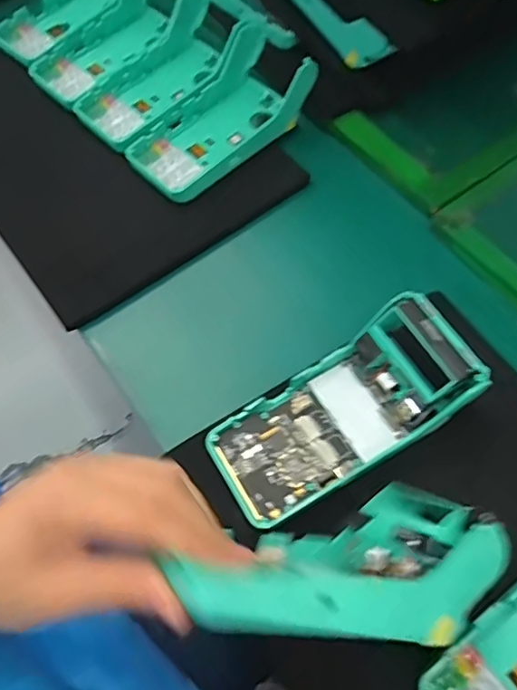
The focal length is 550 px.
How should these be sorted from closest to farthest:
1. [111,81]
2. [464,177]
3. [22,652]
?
1. [22,652]
2. [464,177]
3. [111,81]

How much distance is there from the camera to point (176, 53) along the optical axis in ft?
1.825

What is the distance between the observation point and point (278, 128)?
49.7 cm

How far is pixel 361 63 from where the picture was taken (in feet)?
1.636

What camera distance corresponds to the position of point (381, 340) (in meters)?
0.357

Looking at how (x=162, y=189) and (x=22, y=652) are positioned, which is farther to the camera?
(x=162, y=189)

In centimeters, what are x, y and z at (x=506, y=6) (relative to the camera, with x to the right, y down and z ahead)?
(22.5, -30.7, 49.9)

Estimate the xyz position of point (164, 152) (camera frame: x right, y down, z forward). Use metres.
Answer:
(-0.085, -0.173, 0.494)

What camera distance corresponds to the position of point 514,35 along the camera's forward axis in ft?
1.792

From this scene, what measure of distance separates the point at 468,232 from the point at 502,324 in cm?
7.9

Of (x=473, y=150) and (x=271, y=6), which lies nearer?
(x=473, y=150)

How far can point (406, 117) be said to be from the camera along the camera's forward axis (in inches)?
20.37

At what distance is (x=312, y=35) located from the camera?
1.754 feet

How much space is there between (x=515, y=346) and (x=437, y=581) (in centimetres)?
22.9

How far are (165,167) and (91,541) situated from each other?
0.349 meters

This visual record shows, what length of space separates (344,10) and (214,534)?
1.520 ft

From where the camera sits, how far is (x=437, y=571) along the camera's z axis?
269mm

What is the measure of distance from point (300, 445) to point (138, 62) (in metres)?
0.410

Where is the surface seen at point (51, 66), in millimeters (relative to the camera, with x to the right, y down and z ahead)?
(-209, -281, 551)

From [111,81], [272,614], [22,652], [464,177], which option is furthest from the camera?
[111,81]

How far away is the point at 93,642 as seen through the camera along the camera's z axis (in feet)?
1.158

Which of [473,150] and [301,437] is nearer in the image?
[301,437]

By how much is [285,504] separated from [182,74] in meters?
0.431
